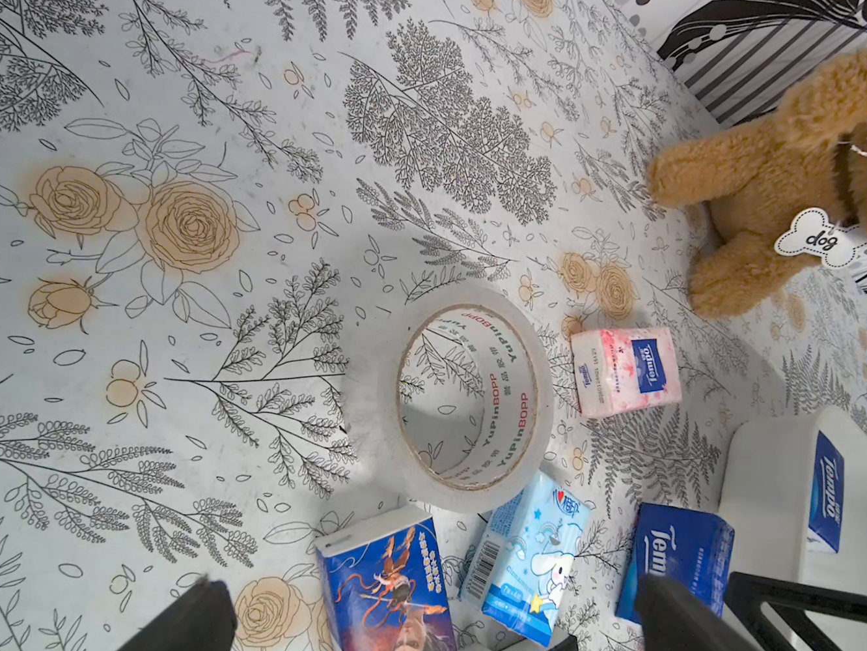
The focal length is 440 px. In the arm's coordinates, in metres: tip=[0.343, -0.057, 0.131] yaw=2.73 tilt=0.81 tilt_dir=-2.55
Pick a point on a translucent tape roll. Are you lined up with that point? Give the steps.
Translucent tape roll: pixel (463, 338)
Where the gripper would land, going straight down: (292, 515)
Offset right in the picture ≈ 0.090 m
Offset up in the picture ≈ 0.085 m
Picture right, in the arm's axes = (cos(yaw), sin(yaw)) = (cos(2.73), sin(2.73)) = (-0.916, 0.400)
Picture up, in the arm's axes = (-sin(yaw), cos(yaw)) = (-0.400, -0.916)
Move = offset right × picture right + offset up × picture up = 0.090 × (-0.916, 0.400) + 0.085 × (-0.400, -0.916) = (-0.116, -0.042) m
Goal = tip + move = (0.343, -0.057) + (-0.116, -0.042) = (0.227, -0.099) m
Distance to move = √((-0.116)² + (-0.042)²) = 0.123 m
Lined up (within 0.02 m)? 0.123 ≥ 0.02, so no
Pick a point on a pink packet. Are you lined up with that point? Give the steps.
Pink packet: pixel (623, 360)
Where the gripper would land, going straight down: (292, 515)
Offset right in the picture ≈ 0.194 m
Offset up in the picture ≈ 0.078 m
Picture right, in the arm's axes = (cos(yaw), sin(yaw)) = (cos(2.73), sin(2.73)) = (-0.916, 0.400)
Picture up, in the arm's axes = (-sin(yaw), cos(yaw)) = (-0.400, -0.916)
Move = offset right × picture right + offset up × picture up = 0.194 × (-0.916, 0.400) + 0.078 × (-0.400, -0.916) = (-0.209, 0.006) m
Goal = tip + move = (0.343, -0.057) + (-0.209, 0.006) = (0.134, -0.051) m
Distance to move = √((-0.209)² + 0.006²) = 0.209 m
Lined up (within 0.02 m)? 0.209 ≥ 0.02, so no
